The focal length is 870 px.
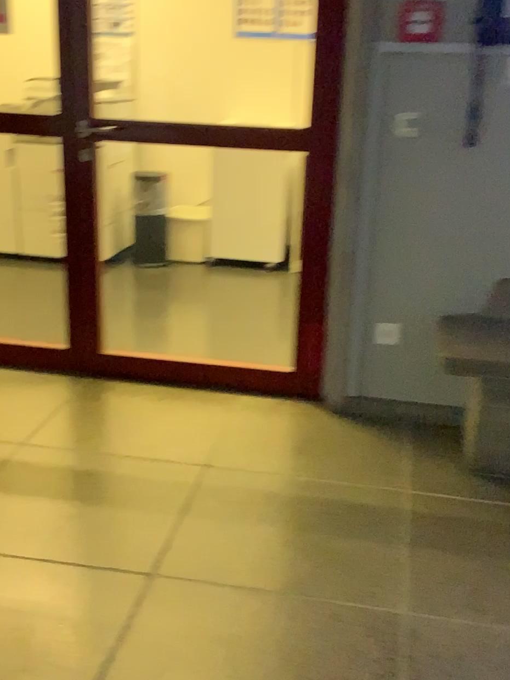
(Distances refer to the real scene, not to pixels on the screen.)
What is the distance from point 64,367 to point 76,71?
1.25 meters

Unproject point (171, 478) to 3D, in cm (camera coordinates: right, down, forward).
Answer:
(-28, 47, 296)

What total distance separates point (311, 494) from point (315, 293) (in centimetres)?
97

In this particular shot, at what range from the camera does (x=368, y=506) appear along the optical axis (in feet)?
9.27

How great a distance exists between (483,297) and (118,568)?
1732mm

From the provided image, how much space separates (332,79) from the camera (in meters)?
3.30

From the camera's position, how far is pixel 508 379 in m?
2.94

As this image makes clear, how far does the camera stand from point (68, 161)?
3563mm

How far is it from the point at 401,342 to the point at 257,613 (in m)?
1.49

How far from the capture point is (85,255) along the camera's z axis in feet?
12.2

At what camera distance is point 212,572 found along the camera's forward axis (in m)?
2.44

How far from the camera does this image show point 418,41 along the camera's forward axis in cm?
308

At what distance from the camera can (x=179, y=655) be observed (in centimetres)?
210

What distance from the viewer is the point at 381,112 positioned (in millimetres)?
3195

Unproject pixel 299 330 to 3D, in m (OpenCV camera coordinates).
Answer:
(0.18, -0.04, 3.66)

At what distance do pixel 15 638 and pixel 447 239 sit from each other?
6.80ft

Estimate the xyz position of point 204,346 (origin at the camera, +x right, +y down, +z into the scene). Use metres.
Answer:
(-0.23, 0.03, 3.87)

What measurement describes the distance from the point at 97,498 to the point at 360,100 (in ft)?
5.57
